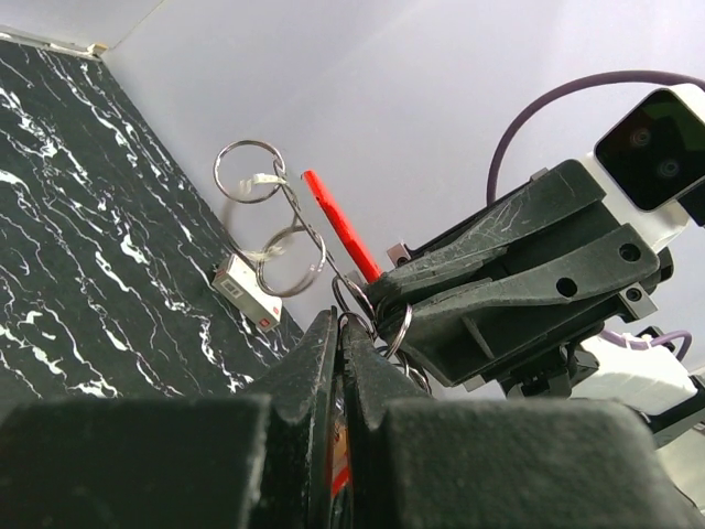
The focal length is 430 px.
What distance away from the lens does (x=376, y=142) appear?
0.706m

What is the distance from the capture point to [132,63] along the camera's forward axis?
72.6 centimetres

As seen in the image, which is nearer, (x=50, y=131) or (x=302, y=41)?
(x=50, y=131)

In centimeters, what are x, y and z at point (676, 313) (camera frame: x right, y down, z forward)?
(55.2, 7.7, 70.8)

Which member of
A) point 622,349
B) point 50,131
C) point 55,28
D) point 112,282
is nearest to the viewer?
point 622,349

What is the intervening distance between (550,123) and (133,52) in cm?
69.1

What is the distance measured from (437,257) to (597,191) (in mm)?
88

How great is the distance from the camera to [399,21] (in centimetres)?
64.7

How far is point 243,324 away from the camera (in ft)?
2.049

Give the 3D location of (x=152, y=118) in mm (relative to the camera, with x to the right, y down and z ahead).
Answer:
(-322, -249, 718)

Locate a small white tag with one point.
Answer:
(262,180)

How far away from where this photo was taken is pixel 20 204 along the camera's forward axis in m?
0.404

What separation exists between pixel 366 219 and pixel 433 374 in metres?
0.585

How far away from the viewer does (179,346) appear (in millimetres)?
485

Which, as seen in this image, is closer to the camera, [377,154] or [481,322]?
[481,322]

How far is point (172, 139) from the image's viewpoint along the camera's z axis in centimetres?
72.9

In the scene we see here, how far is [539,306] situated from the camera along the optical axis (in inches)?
7.06

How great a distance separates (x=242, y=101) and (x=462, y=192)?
394 mm
